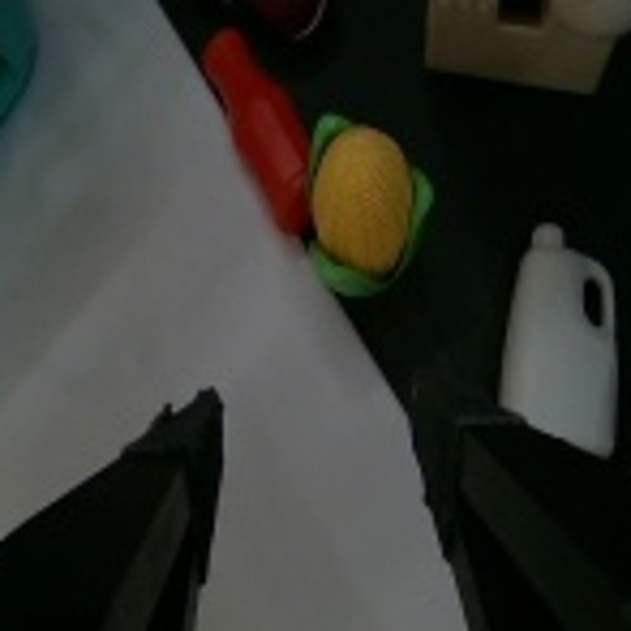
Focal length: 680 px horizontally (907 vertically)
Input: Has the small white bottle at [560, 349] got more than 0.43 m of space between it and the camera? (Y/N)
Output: N
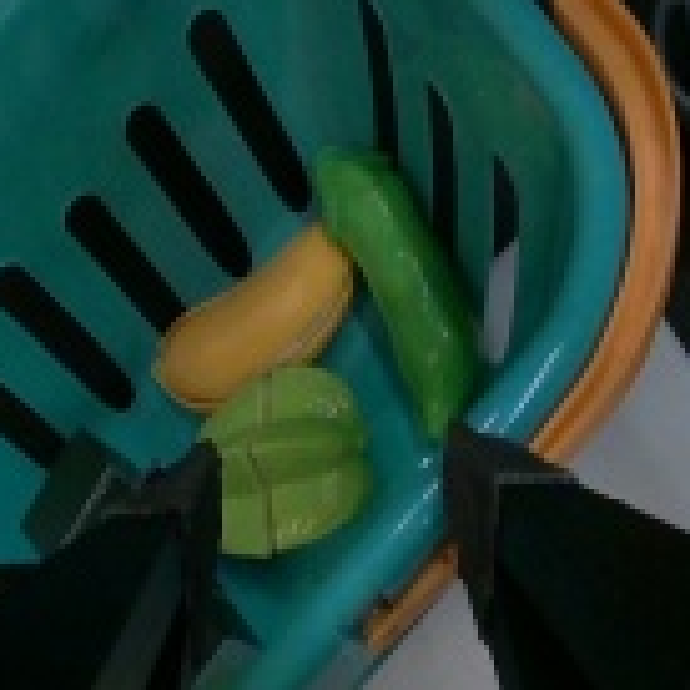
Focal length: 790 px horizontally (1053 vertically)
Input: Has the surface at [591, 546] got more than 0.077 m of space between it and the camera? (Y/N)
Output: Y
